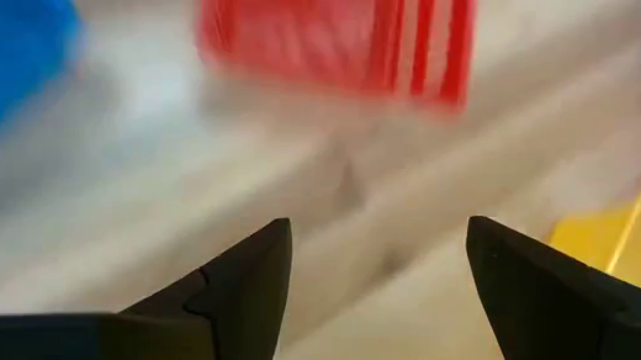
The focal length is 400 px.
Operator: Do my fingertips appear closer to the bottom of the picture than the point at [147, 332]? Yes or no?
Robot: no
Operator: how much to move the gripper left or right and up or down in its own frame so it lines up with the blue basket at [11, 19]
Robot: left 15.9 centimetres, up 5.7 centimetres
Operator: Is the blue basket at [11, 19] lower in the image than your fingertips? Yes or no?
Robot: no
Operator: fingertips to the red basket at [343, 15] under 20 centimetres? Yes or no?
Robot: yes
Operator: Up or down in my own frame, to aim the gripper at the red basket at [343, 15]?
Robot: up
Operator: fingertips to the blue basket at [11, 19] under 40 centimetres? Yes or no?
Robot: yes
